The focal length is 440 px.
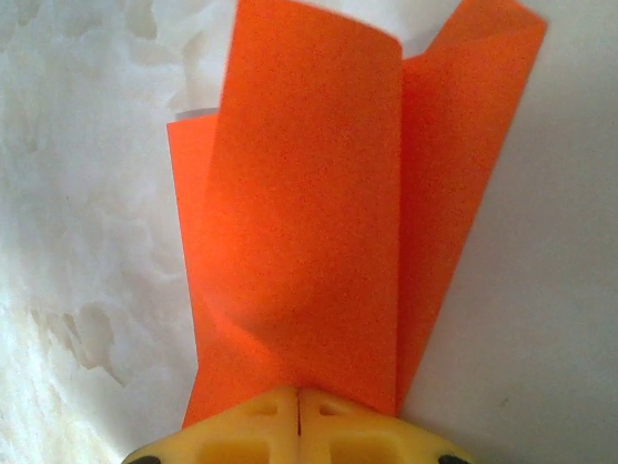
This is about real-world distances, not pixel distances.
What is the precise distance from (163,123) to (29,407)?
0.621 ft

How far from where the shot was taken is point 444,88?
6.4 centimetres

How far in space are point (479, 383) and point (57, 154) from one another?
5.99 inches

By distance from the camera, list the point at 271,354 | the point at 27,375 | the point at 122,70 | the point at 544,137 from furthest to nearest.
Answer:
the point at 27,375 → the point at 122,70 → the point at 271,354 → the point at 544,137

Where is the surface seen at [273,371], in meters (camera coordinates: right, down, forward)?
(-0.008, 0.029, 0.091)

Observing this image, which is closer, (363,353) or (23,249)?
(363,353)

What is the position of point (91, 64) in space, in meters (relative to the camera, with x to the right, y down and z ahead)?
(-0.065, -0.050, 0.129)

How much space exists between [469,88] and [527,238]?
23 mm

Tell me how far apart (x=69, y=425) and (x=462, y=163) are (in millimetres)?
198

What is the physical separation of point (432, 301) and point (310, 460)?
0.03 metres

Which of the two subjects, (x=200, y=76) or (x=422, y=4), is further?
(x=200, y=76)

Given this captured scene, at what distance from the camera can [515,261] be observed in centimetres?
6.4

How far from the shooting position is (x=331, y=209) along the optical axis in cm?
7.0

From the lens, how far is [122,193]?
0.13 m

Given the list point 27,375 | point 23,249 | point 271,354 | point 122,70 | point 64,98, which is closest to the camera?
point 271,354

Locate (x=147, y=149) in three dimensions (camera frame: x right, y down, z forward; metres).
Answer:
(-0.044, -0.022, 0.117)

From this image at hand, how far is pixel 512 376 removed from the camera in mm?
66

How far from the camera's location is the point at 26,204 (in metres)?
0.18

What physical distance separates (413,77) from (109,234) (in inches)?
4.27

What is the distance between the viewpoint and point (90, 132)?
13.5cm

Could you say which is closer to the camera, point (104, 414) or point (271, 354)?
point (271, 354)

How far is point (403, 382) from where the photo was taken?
0.08 m

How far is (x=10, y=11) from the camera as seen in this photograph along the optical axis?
15.9cm
